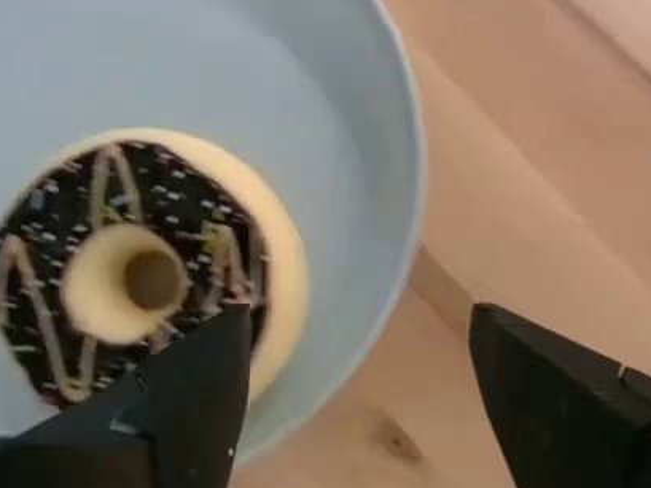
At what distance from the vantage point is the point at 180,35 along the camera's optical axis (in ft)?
0.54

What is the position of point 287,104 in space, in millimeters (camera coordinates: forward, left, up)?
(162, 12, 44)

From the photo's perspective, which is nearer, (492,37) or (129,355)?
(129,355)

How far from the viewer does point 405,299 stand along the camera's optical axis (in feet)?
0.54

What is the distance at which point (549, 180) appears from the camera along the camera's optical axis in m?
0.17

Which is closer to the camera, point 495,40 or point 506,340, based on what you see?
point 506,340

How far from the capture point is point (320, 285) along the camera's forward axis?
16.2 centimetres

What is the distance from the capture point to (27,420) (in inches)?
6.07

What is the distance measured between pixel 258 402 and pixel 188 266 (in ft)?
0.17

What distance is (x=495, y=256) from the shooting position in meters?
0.17

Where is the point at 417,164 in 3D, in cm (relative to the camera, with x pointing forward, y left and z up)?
(16.3, -2.9, 2.5)

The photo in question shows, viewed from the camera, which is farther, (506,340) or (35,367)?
(35,367)

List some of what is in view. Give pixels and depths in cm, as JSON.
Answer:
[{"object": "light blue plate", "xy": [343, 135], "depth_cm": 16.1}, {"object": "brown-iced donut", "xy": [128, 278], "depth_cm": 13.8}]

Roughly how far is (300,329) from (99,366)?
0.06m

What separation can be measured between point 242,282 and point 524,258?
0.09m

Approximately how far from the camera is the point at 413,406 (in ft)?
0.53

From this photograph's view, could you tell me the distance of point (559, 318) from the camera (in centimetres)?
16.5

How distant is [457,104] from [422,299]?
0.07 m
